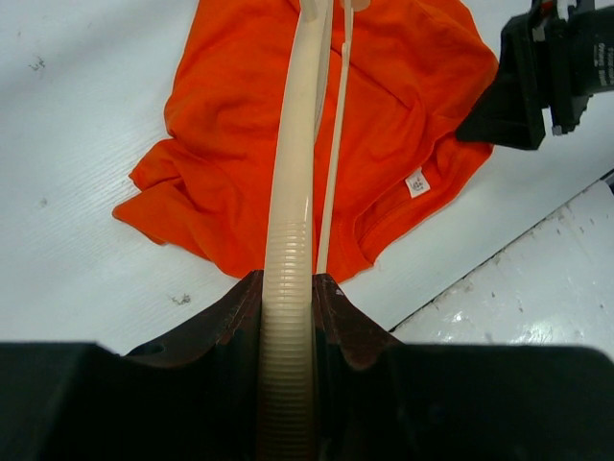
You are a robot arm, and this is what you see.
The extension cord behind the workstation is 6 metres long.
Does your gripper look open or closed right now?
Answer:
It looks nearly closed, with only a narrow gap between the pale fingers.
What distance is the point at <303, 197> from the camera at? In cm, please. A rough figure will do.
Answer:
12cm
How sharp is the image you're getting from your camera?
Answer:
A little soft and grainy.
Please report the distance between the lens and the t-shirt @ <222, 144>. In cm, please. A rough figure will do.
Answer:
35cm
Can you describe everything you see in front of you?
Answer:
A crumpled orange-red piece of fabric with a small white tag lies on a white surface. Pale, ribbed gripper fingers with a black mount extend over it. Another black mechanical part reaches in from the upper right, touching the edge of the fabric.
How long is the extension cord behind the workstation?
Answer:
The extension cord is 6 metres long.
